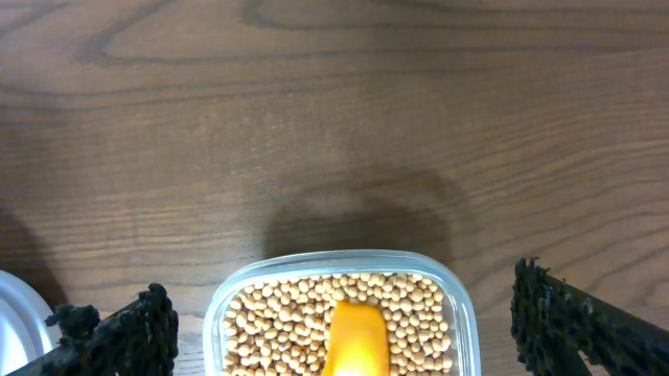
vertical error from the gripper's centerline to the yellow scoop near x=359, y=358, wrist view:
0.092 metres down
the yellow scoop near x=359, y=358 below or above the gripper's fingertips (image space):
Below
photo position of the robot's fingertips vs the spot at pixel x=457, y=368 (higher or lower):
Higher
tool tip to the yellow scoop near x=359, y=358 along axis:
0.057 metres
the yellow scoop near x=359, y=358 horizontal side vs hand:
Right
